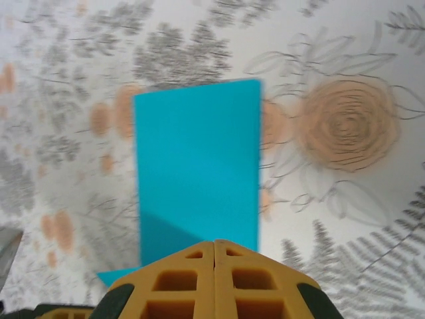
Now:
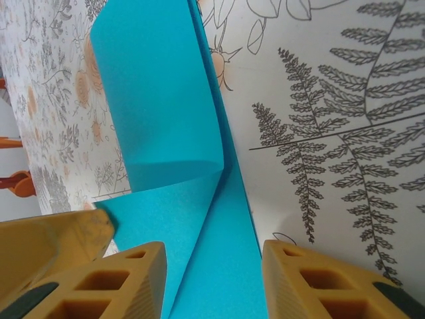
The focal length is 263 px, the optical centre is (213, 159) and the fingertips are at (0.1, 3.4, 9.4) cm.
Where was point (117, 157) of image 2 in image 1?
[128, 199]
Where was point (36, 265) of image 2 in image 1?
out of view
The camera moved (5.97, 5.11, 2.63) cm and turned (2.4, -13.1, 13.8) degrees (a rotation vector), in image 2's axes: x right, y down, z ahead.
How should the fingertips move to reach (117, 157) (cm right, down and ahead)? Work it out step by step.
In image 1: (128, 199)
Lens distortion: small
With the camera's turn undone = (128, 199) rotated by (-2.4, 13.1, -13.8) degrees = (203, 220)
Disparity in x = 203 - 117 = 86 px
Pixels from centre = 203 - 213 = -10 px
Depth = (focal length × move right - pixels from centre × move ahead) / disparity = (263 × 5.97 - (-10) × 2.63) / 86 = (1570.11 - (-26.3)) / 86 = 1596.41 / 86 = 18.6 cm
Right of the camera = (x - centre x) × depth / focal length = (117 - 213) × 18.6 / 263 = -6.8 cm
Down from the camera = (y - centre y) × depth / focal length = (157 - 159) × 18.6 / 263 = -0.1 cm
Offset = (right, down, depth) - fingertips = (-6.8, -0.1, 18.6) - (0.1, 3.4, 9.4) = (-6.9, -3.5, 9.2) cm
Between the fingers? no
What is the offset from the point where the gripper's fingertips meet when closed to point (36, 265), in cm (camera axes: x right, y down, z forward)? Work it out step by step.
In image 1: out of view, so can't triangulate
Depth by eye ≈ 9.0 cm
Right of the camera = (x - centre x) × depth / focal length = (36 - 213) × 9.0 / 263 = -6.1 cm
Down from the camera = (y - centre y) × depth / focal length = (265 - 159) × 9.0 / 263 = 3.6 cm
Offset = (right, down, depth) - fingertips = (-6.1, 3.6, 9.0) - (0.1, 3.4, 9.4) = (-6.2, 0.2, -0.4) cm
Between the fingers? no
